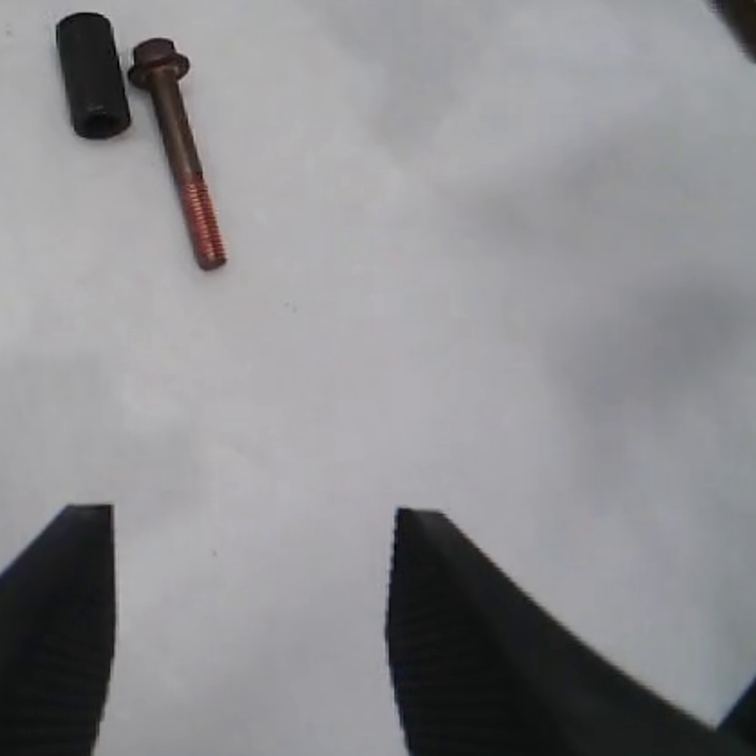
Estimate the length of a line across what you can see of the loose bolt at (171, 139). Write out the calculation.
Real size ≈ 7.7 cm
Opposite edges: (152, 39), (197, 265)
Apparent size = √((197 - 152)² + (265 - 39)²) = 230 px
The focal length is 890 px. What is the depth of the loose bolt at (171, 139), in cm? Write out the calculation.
Distance = focal length · real size / apparent size = 890 · 7.7 / 230 = 29.8 cm
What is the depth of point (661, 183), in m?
0.419
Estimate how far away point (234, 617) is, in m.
0.252
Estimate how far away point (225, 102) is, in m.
0.317
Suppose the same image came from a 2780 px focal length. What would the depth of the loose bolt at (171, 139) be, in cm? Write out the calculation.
Distance = focal length · real size / apparent size = 2780 · 7.7 / 230 = 93.1 cm
